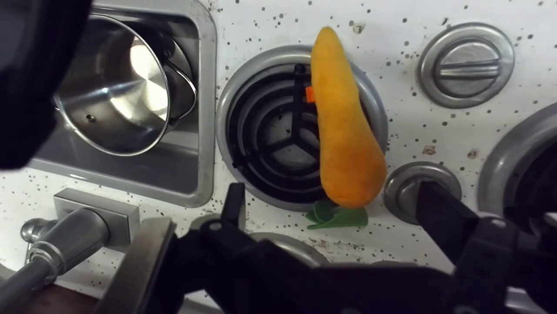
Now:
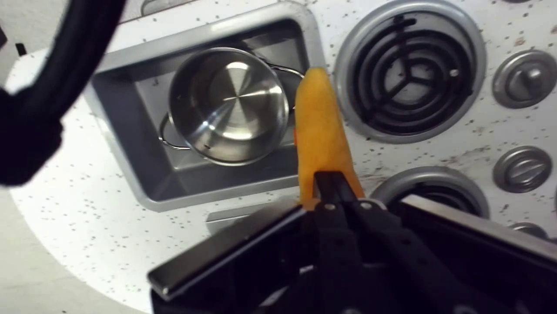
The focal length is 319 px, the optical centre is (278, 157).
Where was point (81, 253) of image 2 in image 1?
out of view
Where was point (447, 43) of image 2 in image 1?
hidden
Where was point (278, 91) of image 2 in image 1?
[166, 93]
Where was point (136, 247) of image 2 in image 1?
out of view
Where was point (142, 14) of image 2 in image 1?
out of view
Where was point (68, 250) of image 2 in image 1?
out of view
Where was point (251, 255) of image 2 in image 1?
on the gripper
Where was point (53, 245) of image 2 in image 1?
out of view
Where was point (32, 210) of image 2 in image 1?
out of view
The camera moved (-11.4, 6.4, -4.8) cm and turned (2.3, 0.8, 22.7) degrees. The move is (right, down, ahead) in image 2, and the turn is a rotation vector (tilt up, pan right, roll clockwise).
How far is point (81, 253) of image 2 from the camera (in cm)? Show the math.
Same point in image 1: out of view, so can't triangulate
Depth ~ 41.3 cm
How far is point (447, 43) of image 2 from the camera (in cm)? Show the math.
Same point in image 1: hidden, so can't triangulate
Depth ~ 27.3 cm
